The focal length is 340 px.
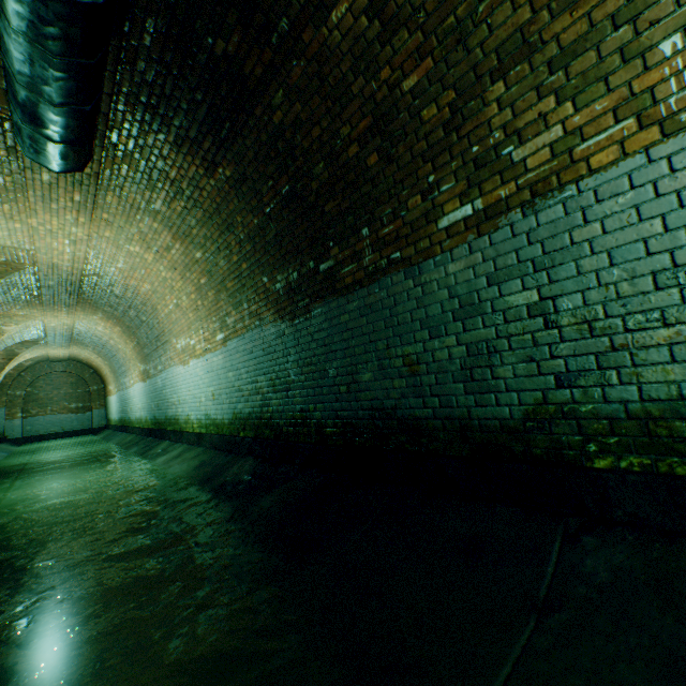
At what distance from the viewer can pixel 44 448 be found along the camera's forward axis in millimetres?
16812

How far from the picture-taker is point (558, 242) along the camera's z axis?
2.08m

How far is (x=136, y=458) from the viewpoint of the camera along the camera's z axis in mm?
8391

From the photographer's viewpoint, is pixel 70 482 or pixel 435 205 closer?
pixel 435 205

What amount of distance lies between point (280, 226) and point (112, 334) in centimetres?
1198

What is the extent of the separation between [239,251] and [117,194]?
2.32 meters

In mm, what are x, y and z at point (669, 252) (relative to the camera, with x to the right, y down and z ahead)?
(1630, -452, 1713)

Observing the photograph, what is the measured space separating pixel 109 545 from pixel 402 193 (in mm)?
4466

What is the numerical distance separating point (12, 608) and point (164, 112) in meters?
4.87

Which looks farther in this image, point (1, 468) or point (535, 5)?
point (1, 468)

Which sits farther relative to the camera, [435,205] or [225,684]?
[435,205]

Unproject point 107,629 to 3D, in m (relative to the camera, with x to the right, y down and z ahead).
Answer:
(-1.46, 1.78, 2.13)

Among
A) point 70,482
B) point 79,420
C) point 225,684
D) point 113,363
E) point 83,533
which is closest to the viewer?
point 225,684

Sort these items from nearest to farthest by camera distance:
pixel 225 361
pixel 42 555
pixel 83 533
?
pixel 42 555 < pixel 83 533 < pixel 225 361

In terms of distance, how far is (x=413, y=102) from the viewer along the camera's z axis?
8.84 feet

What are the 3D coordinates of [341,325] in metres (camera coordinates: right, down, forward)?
(-0.02, -0.19, 3.69)

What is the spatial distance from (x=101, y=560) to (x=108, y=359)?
1638cm

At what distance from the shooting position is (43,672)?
183 centimetres

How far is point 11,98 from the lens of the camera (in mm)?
3010

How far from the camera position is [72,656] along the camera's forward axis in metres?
1.93

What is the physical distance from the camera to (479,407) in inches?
98.2

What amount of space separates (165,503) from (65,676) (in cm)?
269

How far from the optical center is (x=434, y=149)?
2.68 metres
